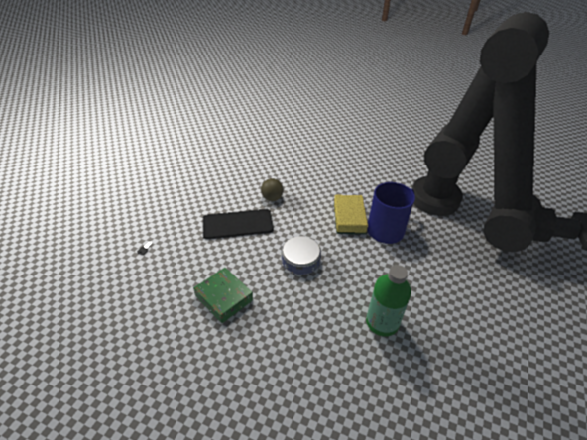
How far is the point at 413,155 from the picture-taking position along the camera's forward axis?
1.176 m

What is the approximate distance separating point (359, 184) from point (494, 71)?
16.65 inches

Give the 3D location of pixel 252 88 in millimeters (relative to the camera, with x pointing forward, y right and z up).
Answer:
(1448, -146, 463)

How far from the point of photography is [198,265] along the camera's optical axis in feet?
2.847

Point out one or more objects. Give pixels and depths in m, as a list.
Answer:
- can [300,255]: 0.847 m
- box [223,294]: 0.779 m
- phone [237,224]: 0.946 m
- ball [272,189]: 0.978 m

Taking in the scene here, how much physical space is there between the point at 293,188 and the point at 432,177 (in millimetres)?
344

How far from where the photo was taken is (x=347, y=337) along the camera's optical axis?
2.462 ft

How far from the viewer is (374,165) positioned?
113.7 cm

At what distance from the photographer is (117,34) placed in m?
1.783

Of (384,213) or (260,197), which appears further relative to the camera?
(260,197)

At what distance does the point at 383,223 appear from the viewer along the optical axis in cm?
88.5

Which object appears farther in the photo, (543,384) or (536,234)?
(536,234)

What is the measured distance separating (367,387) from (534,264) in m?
0.490

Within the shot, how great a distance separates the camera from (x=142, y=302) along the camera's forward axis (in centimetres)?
79.7

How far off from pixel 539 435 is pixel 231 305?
54.9cm

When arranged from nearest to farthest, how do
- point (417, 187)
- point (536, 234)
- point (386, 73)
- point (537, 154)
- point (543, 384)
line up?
point (543, 384) < point (536, 234) < point (417, 187) < point (537, 154) < point (386, 73)

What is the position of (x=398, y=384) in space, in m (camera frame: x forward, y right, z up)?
(0.688, 0.178, -0.279)

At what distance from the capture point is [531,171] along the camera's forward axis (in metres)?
0.798
